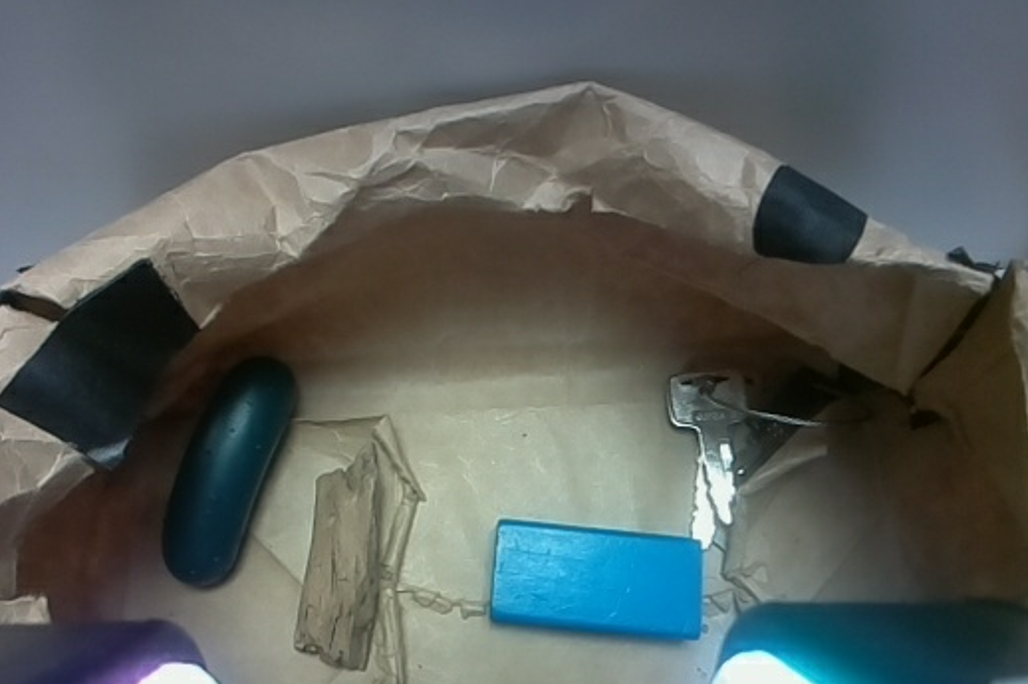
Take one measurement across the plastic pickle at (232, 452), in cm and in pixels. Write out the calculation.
Actual size ≈ 7.5 cm
Endpoints: (181, 582), (270, 359)
Apparent size = √((270 − 181)² + (582 − 359)²) = 240 px
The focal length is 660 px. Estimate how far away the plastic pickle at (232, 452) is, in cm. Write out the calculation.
Depth = focal length × actual size ÷ apparent size = 660 × 7.5 ÷ 240 = 20.6 cm
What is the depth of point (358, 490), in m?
0.209
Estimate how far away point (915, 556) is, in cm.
19.6
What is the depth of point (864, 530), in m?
0.203
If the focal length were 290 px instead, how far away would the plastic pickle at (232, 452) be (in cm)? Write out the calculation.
Depth = focal length × actual size ÷ apparent size = 290 × 7.5 ÷ 240 = 9.1 cm
